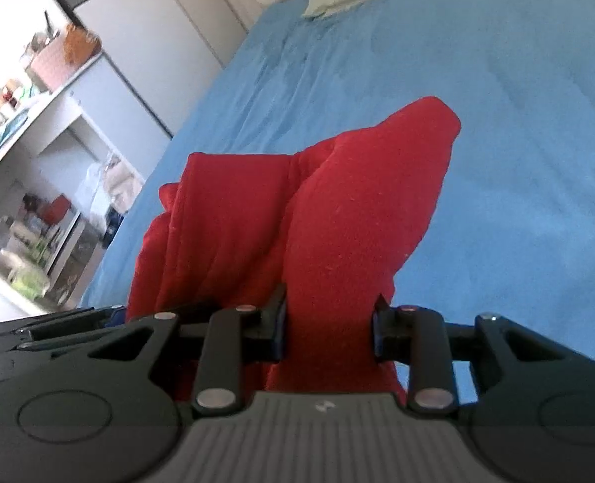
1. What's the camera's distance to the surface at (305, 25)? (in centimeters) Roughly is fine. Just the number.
96
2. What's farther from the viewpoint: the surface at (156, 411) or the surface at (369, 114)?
surface at (369, 114)
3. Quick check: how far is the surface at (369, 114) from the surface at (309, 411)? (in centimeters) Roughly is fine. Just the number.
51
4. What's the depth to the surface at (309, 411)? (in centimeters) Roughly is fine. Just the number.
6
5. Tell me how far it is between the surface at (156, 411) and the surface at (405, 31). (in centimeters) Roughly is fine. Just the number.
78
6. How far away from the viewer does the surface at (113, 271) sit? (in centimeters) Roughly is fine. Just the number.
58
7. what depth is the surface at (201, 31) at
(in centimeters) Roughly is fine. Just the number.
122
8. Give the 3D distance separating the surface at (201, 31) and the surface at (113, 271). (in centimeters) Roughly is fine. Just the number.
106
